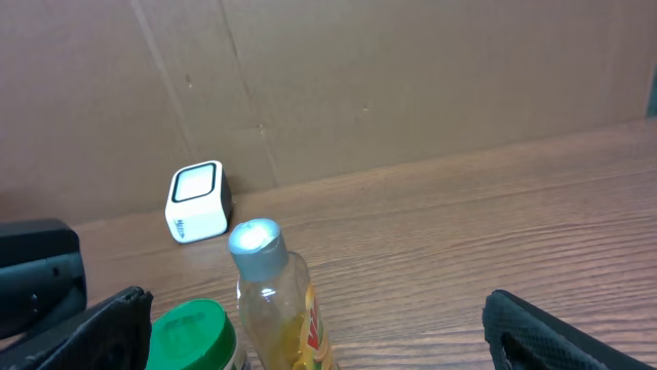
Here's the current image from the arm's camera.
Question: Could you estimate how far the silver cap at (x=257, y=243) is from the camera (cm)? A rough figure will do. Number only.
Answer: 18

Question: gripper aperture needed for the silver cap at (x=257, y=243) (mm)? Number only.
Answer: 29

